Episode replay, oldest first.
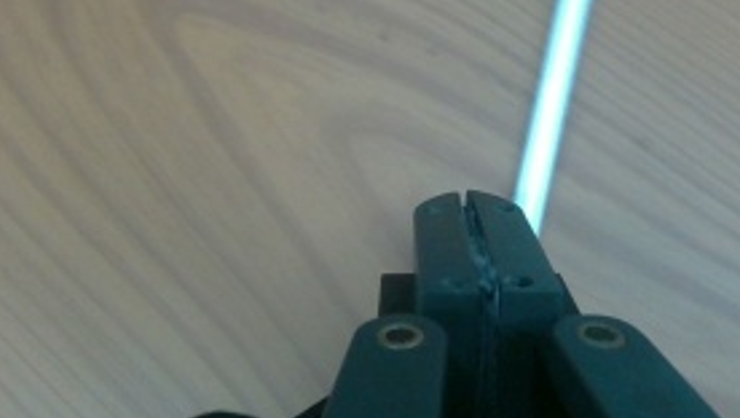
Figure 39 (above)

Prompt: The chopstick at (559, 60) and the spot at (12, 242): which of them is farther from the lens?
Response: spot at (12, 242)

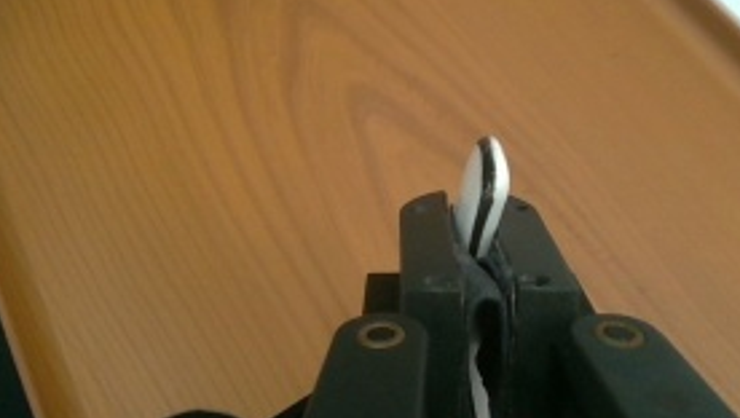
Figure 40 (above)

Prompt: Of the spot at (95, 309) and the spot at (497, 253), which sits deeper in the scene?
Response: spot at (95, 309)

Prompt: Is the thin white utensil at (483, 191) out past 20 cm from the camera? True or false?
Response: false

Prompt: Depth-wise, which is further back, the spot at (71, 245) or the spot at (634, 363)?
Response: spot at (71, 245)

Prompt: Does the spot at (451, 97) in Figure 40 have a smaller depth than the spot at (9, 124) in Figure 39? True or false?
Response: false

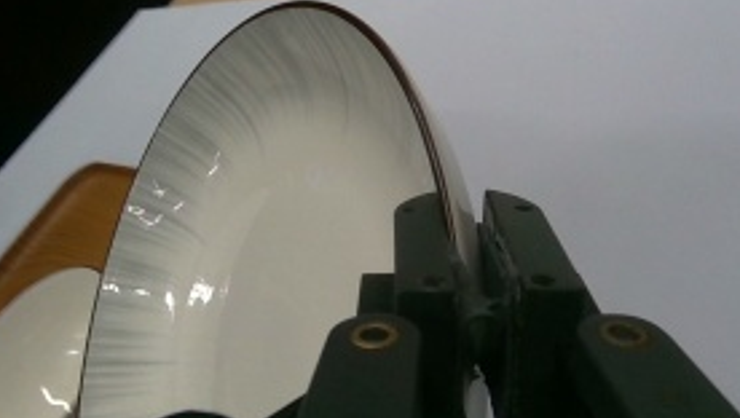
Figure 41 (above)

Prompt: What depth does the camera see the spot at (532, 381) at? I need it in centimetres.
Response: 7.5

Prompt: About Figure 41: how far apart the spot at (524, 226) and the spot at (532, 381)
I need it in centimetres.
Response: 2.6

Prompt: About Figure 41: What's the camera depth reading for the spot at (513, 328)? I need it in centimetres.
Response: 7.5

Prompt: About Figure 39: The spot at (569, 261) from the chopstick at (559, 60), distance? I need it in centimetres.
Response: 4.2

